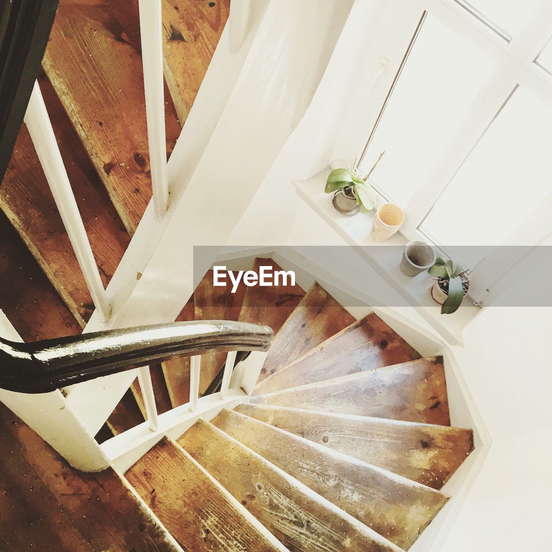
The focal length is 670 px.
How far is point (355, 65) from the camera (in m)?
2.342
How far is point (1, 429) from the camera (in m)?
1.463
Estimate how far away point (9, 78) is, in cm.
119.6
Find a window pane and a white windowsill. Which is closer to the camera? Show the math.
Window pane: at (425, 108), depth ≈ 232.0 cm
White windowsill: at (386, 259), depth ≈ 262.7 cm
Compare the depths: 232.0 < 262.7
Closer to the camera: window pane
